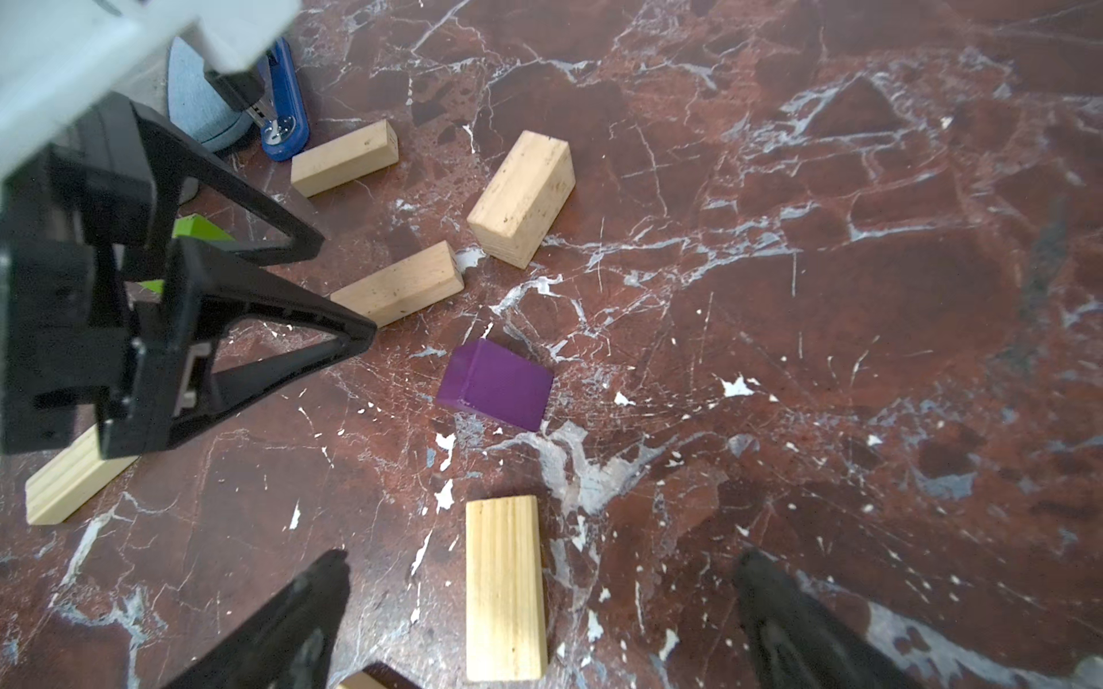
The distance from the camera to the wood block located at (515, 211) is 19.8 centimeters.
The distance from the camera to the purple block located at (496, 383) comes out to 17.8 centimeters.
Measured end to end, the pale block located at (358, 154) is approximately 8.0 centimeters.
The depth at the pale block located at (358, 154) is 26.6 centimeters.
